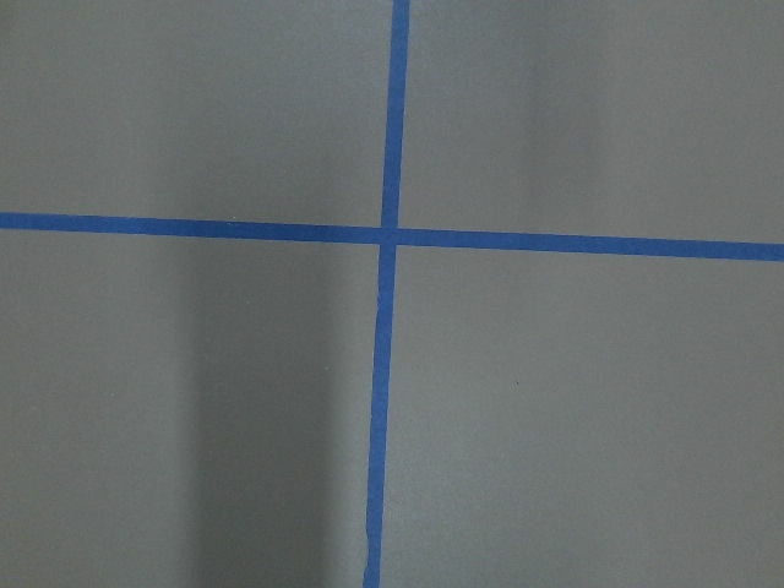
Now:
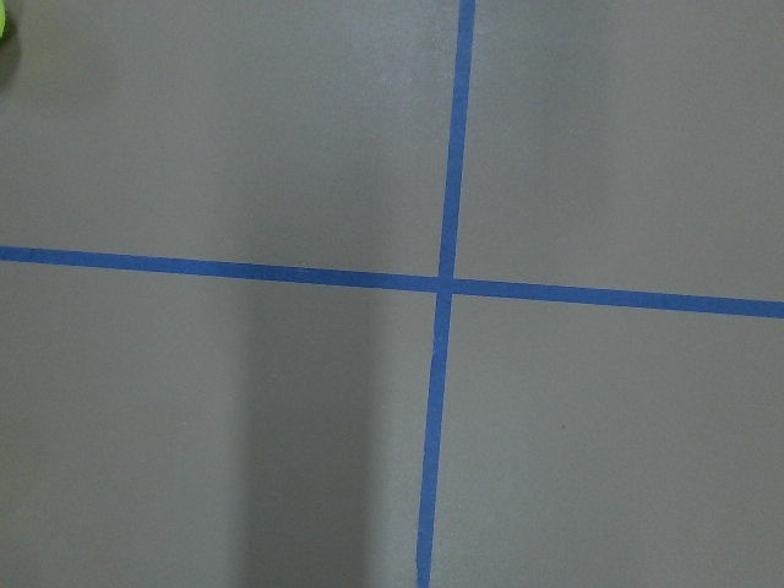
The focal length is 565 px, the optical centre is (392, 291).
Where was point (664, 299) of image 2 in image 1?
[622, 244]
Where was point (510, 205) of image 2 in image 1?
[456, 146]
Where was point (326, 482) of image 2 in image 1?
[269, 448]
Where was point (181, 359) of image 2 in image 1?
[109, 324]
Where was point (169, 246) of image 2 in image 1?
[89, 202]
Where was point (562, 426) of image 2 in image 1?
[517, 382]
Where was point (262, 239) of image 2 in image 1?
[190, 191]
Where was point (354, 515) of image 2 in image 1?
[300, 482]
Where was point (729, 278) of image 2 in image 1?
[691, 220]
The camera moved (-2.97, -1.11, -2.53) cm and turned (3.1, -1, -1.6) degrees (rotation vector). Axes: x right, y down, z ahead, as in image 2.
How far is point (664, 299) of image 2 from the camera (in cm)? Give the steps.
In image 1: (622, 244)
Lens distortion: small
Without the rotation = (622, 244) rotated by (-3.1, 1, 1.6) degrees = (634, 281)
Shift in x = 634 − 664 = -30 px
Pixels from centre = 634 − 392 = 242 px
Depth = (focal length × move right − pixels from centre × move ahead) ÷ shift = (565 × (-2.97) − 242 × (-2.53)) ÷ (-30) = (-1678.05 − (-612.26)) ÷ (-30) = -1065.79 ÷ (-30) = 35.5 cm
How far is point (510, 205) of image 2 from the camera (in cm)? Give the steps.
In image 1: (456, 146)
Lens distortion: small
Without the rotation = (456, 146) rotated by (-3.1, 1, 1.6) degrees = (469, 180)
Shift in x = 469 − 510 = -41 px
Pixels from centre = 469 − 392 = 77 px
Depth = (focal length × move right − pixels from centre × move ahead) ÷ shift = (565 × (-2.97) − 77 × (-2.53)) ÷ (-41) = (-1678.05 − (-194.81)) ÷ (-41) = -1483.24 ÷ (-41) = 36.2 cm
